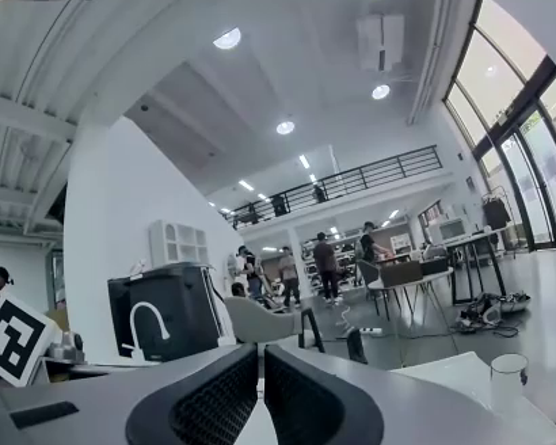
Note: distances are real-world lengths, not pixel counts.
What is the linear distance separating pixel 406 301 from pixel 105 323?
3.52 meters

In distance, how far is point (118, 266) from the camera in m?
1.90

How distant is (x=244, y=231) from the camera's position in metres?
6.27

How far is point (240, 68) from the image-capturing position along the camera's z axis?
410.7 cm

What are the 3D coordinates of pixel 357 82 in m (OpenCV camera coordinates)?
(2.029, -3.569, 4.594)

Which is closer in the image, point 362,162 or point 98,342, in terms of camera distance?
point 98,342

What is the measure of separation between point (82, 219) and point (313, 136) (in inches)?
235.93

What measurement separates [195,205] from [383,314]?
3.55 m

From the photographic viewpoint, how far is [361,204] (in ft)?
17.86

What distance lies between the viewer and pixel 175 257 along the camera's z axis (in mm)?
2534

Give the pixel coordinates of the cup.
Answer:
[509,373]

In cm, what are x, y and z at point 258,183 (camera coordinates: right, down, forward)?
(-62.7, -125.8, 657.5)

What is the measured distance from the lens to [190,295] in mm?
1218

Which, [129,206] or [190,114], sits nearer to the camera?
[129,206]

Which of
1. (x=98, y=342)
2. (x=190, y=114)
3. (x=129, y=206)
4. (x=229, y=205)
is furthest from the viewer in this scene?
(x=229, y=205)

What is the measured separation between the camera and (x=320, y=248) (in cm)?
447.4

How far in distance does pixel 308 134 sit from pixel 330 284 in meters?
4.23

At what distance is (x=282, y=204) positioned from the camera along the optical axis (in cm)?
631.4
